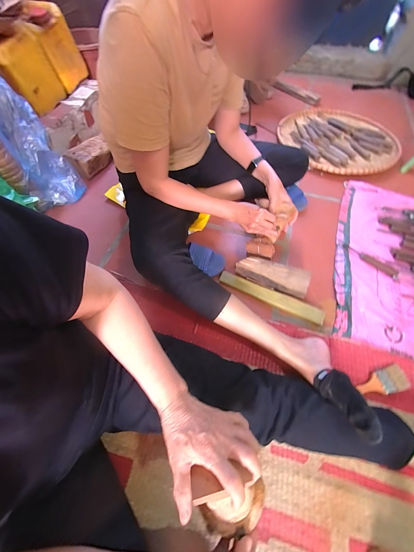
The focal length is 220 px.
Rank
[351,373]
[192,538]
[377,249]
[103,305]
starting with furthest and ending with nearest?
[377,249] → [351,373] → [192,538] → [103,305]

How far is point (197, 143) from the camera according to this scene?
25.69 inches

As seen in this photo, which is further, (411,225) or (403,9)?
(403,9)

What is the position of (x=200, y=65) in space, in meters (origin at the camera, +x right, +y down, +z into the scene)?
(-0.014, -0.455, 0.482)

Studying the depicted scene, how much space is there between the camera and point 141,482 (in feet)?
1.36

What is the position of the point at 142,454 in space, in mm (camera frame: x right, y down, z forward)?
(-128, 351, 438)

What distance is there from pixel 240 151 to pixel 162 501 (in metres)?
0.90

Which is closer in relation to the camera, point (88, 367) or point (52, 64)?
point (88, 367)

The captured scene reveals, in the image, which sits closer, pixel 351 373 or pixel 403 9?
pixel 351 373

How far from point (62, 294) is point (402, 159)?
1.22 metres

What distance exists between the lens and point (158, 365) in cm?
33.1

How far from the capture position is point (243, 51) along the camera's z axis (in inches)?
21.27

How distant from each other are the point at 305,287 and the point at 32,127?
0.89 m

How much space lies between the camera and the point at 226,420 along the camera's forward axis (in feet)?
1.09

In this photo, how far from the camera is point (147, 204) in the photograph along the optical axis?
0.59 meters

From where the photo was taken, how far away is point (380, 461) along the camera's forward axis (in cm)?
40.0

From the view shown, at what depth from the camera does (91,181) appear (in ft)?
2.75

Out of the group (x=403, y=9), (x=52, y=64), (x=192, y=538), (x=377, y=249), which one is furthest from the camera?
(x=403, y=9)

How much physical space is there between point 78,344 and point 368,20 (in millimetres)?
2042

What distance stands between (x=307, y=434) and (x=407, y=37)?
184.2 cm

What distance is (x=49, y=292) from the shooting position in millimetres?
191

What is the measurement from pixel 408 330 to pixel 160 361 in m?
0.60

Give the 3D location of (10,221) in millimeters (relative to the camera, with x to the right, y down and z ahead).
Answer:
(-144, -40, 163)
